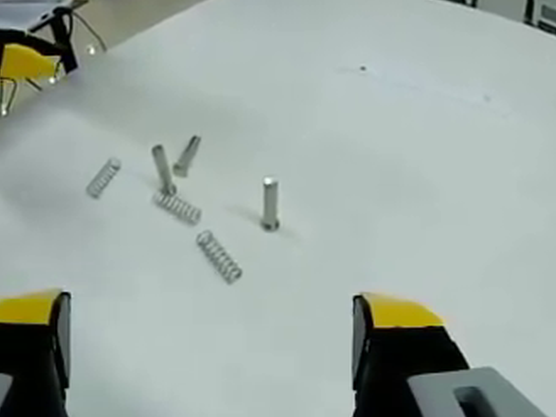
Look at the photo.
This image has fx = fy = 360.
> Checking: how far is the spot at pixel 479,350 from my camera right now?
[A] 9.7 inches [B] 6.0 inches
A
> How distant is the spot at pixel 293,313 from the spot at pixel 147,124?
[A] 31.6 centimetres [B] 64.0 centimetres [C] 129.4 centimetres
A
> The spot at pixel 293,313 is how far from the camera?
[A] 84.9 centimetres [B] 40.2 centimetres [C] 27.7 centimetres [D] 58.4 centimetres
C
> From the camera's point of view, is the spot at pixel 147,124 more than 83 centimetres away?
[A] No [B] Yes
A
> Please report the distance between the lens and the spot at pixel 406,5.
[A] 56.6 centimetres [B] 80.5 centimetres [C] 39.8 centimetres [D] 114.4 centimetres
B
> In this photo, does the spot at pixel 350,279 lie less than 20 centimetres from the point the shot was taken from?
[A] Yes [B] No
B
